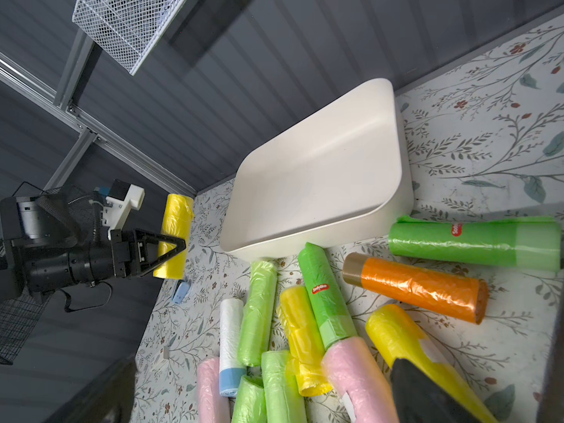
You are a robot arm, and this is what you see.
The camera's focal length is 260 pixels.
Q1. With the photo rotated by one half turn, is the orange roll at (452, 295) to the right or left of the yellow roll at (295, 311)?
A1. Left.

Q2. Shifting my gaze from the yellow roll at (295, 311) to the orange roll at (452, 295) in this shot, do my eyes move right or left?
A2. Right.

